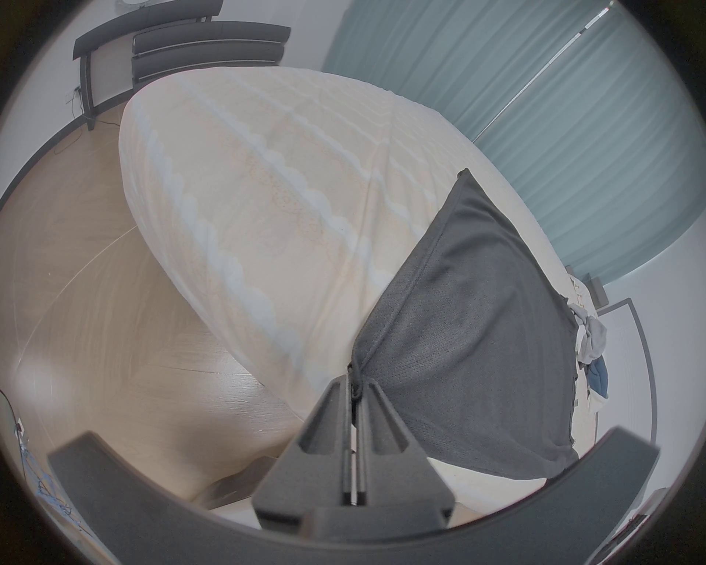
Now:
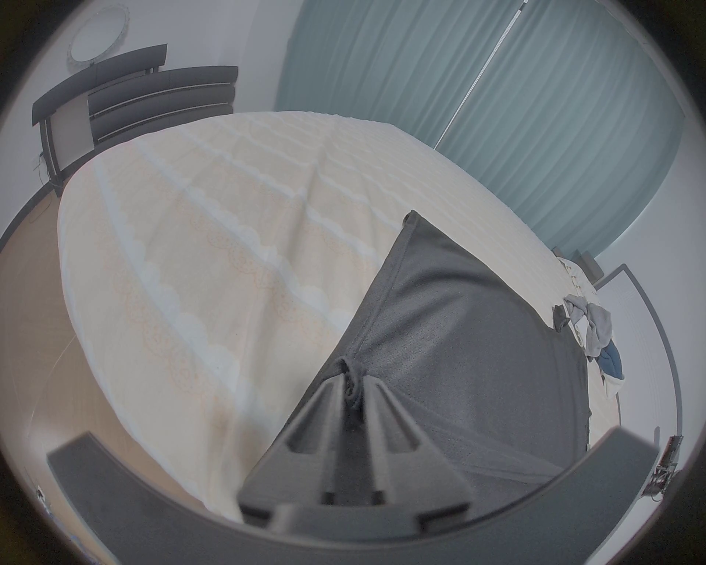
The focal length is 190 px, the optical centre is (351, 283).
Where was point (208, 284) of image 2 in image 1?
[327, 178]
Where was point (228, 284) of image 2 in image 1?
[343, 182]
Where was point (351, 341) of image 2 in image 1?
[429, 243]
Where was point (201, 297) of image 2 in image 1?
[323, 184]
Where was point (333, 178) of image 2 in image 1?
[401, 142]
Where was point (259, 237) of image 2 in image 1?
[360, 162]
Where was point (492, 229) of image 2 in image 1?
[516, 223]
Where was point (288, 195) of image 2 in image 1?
[373, 142]
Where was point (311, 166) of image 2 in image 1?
[384, 128]
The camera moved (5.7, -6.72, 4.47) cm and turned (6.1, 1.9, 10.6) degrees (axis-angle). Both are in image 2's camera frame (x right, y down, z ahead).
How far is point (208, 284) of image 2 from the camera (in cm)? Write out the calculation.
In image 1: (327, 178)
Lens distortion: too large to triangulate
Depth by eye ≈ 10.9 cm
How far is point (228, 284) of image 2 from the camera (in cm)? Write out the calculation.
In image 1: (343, 182)
Lens distortion: too large to triangulate
Depth by eye ≈ 11.5 cm
